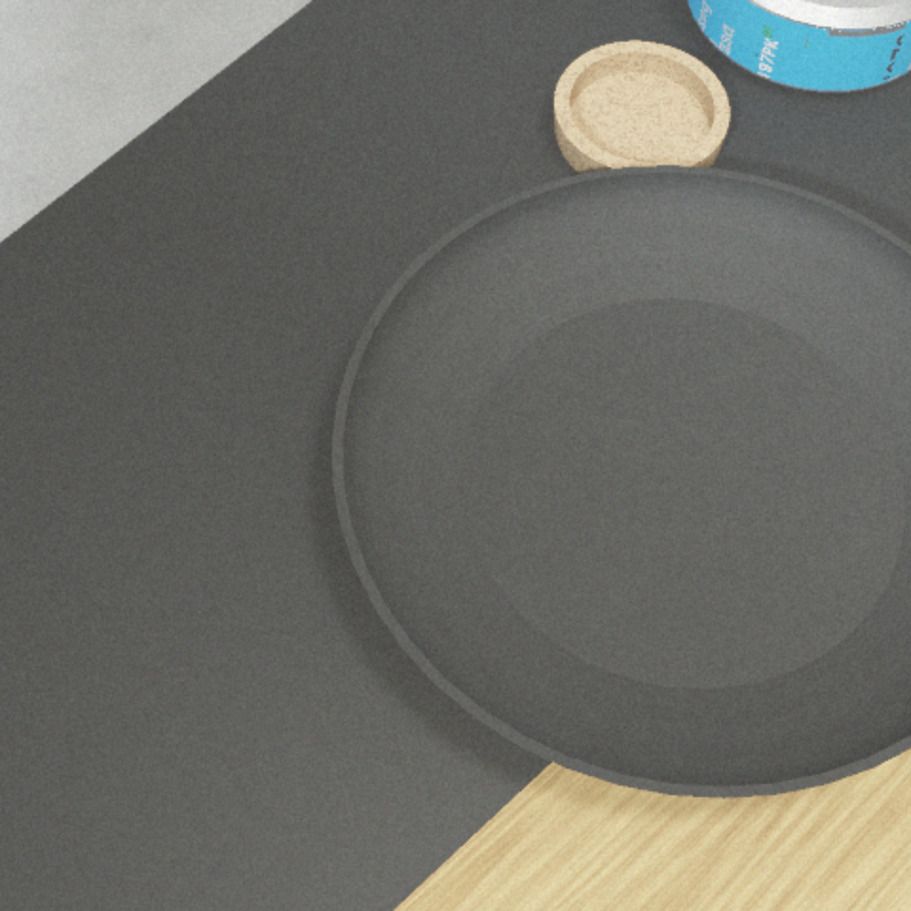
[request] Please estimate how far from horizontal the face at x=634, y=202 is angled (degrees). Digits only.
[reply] 39
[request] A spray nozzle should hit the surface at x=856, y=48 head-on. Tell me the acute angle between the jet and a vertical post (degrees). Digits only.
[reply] 90
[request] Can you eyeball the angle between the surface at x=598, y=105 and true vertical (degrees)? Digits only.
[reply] 90
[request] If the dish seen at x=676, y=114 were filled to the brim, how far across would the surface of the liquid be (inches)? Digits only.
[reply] 1.7
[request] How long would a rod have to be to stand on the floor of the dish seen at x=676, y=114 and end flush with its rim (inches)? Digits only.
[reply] 0.3
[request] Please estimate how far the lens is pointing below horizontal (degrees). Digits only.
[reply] 60
